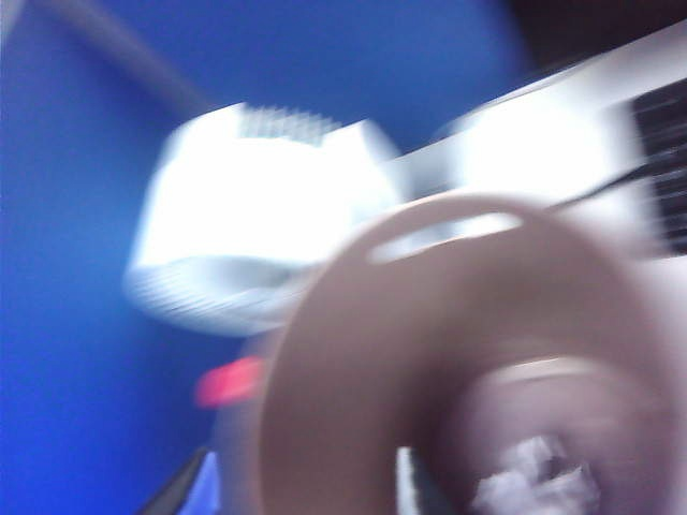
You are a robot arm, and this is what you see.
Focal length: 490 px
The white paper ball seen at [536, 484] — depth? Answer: Around 35.6 centimeters.
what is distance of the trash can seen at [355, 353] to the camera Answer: Around 31.0 centimeters.
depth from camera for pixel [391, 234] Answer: Around 26.6 centimeters.
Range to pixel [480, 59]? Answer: Around 54.0 centimeters.
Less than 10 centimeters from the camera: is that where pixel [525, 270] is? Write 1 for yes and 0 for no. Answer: 0
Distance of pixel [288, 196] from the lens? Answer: Around 39.0 centimeters.
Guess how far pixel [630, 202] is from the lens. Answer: Around 43.4 centimeters.
